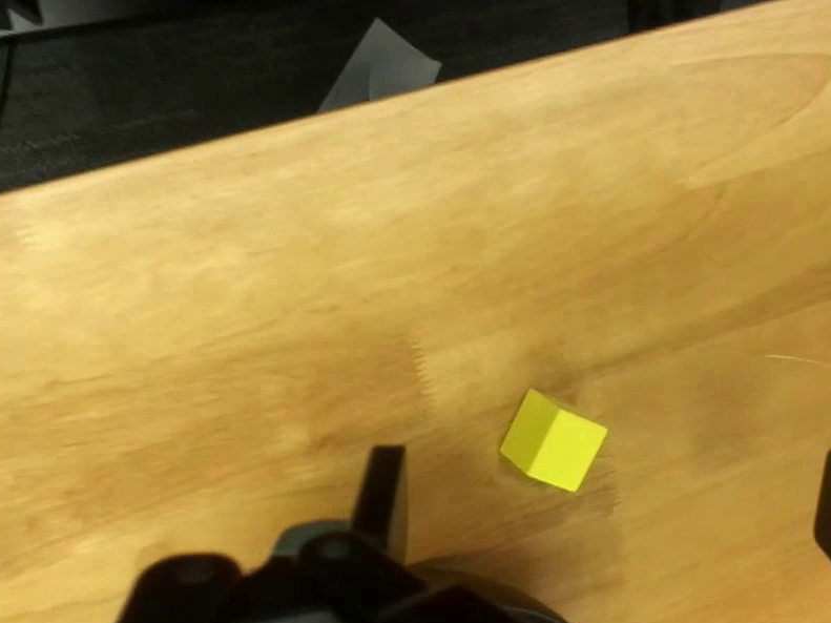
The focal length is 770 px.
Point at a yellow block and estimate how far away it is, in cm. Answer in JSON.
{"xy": [553, 439], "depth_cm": 34.3}
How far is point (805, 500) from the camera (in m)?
0.439
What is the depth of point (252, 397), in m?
0.332
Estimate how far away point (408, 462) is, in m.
0.363
